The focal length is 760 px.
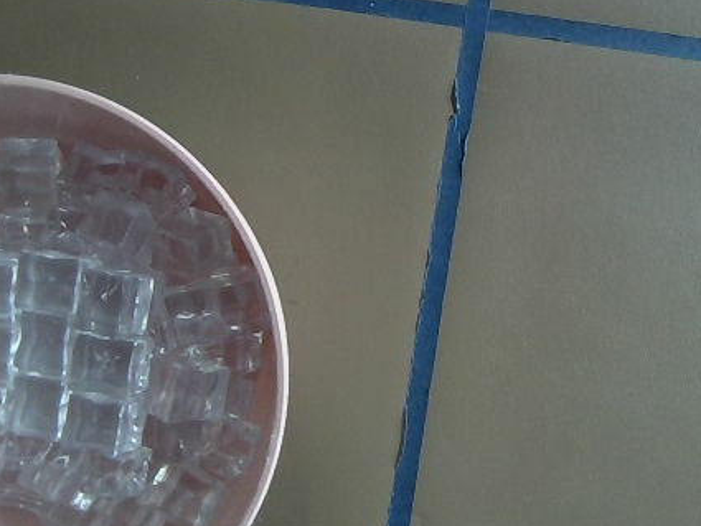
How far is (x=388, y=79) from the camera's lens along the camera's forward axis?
0.343 meters

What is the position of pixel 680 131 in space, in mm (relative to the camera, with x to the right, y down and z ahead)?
(148, -59, 329)

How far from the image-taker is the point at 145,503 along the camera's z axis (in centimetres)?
31.6

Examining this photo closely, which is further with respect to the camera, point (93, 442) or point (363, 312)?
point (363, 312)

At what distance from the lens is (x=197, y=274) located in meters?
0.308

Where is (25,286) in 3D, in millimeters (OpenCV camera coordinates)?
(-126, 9, 309)

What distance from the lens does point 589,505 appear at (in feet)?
1.124

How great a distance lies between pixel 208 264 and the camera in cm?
30.8

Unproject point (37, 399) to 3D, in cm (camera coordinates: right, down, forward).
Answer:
(-12.1, 5.3, 31.0)

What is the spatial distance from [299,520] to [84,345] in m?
0.128

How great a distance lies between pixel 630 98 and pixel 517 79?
0.052 meters

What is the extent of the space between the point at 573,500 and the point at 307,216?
0.177 m

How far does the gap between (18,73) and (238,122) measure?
10.4 cm

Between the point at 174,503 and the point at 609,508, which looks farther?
the point at 609,508

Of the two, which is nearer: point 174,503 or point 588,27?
point 174,503

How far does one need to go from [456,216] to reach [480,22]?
0.290ft

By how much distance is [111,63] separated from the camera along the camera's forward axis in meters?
0.357

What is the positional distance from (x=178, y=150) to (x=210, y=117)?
3.84 inches

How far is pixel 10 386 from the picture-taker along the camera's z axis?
31.1cm

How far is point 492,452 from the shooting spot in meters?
0.346

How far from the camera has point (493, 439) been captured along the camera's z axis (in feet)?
1.135
